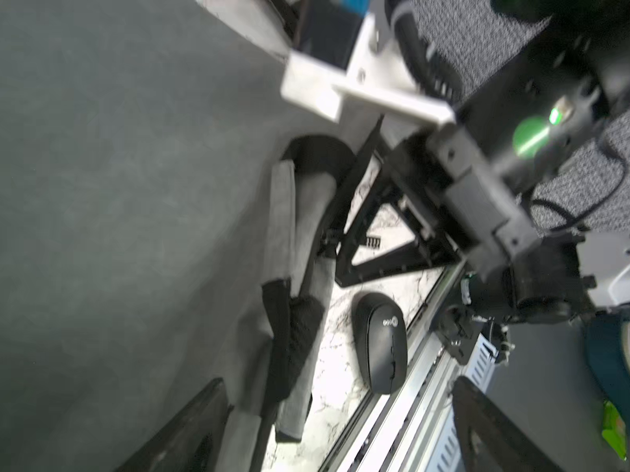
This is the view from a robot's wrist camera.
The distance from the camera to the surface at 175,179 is 20.3 cm.
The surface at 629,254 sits 23.1 cm from the camera.
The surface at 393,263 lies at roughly 16.7 cm from the camera.
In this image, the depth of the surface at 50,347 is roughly 14.8 cm.
